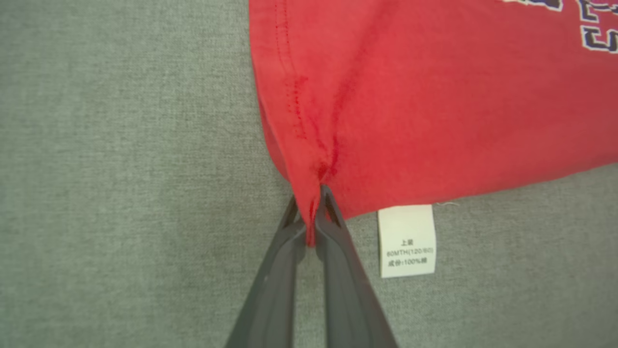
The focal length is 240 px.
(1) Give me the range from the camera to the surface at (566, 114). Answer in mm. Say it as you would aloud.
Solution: one hundred twenty millimetres
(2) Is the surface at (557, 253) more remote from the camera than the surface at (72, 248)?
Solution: yes
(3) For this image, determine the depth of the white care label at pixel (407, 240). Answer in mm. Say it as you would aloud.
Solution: one hundred millimetres
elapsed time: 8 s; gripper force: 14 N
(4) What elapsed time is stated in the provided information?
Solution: 8 s
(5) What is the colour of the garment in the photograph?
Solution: Red
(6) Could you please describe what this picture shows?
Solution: A dark two-fingered gripper holds the edge of a red garment with a white label, which lies on a grey-green fabric surface.
